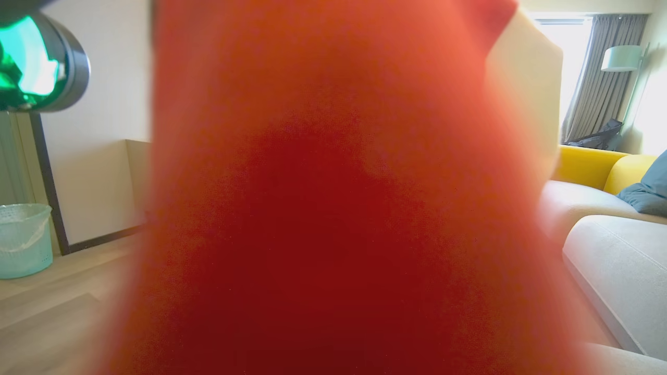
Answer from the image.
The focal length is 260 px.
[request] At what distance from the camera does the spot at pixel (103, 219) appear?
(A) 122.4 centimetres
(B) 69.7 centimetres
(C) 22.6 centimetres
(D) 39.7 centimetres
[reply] A
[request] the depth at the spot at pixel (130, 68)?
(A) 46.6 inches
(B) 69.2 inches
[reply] A
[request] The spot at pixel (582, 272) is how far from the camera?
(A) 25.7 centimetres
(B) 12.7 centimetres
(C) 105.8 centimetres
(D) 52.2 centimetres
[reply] C
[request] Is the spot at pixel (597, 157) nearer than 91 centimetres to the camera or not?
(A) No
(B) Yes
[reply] A
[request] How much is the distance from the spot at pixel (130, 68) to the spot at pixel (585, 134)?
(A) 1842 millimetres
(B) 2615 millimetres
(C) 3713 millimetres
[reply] C
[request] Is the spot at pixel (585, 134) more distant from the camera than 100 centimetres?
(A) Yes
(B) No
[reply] A
